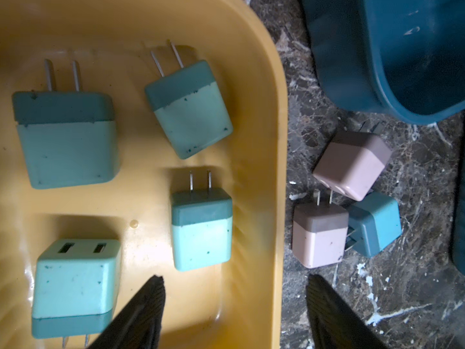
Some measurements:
Tell me: right or left, which direction moves the gripper away from the yellow plastic tray at pixel (3,21)? -> right
In the wrist camera image, does the yellow plastic tray at pixel (3,21) need to be moved right or left to be at the blue cube plug at pixel (374,229)? -> right
With respect to the yellow plastic tray at pixel (3,21), does the blue cube plug at pixel (374,229) appear down or up in the frame? -> down
With respect to the camera, is the blue cube plug at pixel (374,229) moved farther or closer when it's brought to the yellow plastic tray at pixel (3,21)? -> closer
